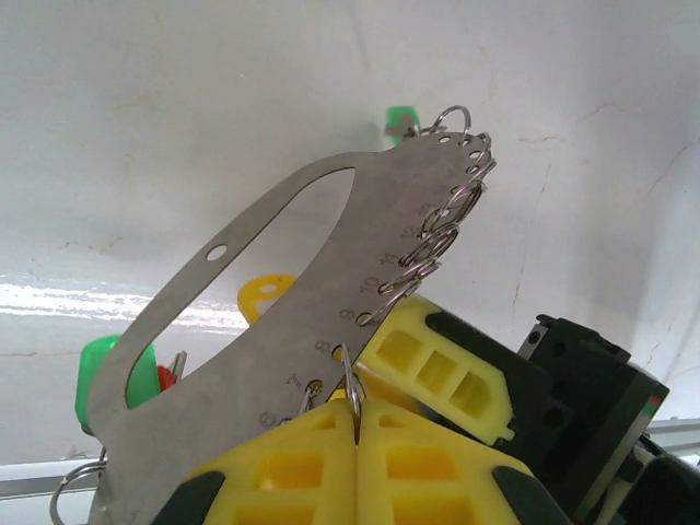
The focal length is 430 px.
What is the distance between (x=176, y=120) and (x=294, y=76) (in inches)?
2.25

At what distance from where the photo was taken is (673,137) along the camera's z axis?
0.349m

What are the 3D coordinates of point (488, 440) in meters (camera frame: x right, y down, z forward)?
(0.038, 0.049, 0.118)

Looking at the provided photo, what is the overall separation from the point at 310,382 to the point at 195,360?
0.131m

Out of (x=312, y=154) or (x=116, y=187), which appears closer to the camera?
(x=116, y=187)

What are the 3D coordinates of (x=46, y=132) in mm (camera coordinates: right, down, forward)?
(-116, -49, 162)

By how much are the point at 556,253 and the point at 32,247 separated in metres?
0.321

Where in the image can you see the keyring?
[361,252]

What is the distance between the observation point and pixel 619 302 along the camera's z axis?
38.4cm

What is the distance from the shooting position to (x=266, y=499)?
5.8 centimetres

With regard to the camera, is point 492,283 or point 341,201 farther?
point 492,283

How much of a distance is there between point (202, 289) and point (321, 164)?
0.269 ft

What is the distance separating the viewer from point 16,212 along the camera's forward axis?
165 mm

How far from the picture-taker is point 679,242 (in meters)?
0.402

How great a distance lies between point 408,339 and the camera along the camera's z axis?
12.2 cm

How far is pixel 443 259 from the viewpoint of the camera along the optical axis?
0.895 feet

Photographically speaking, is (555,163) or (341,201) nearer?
(341,201)

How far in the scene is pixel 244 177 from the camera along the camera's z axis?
20.1 cm
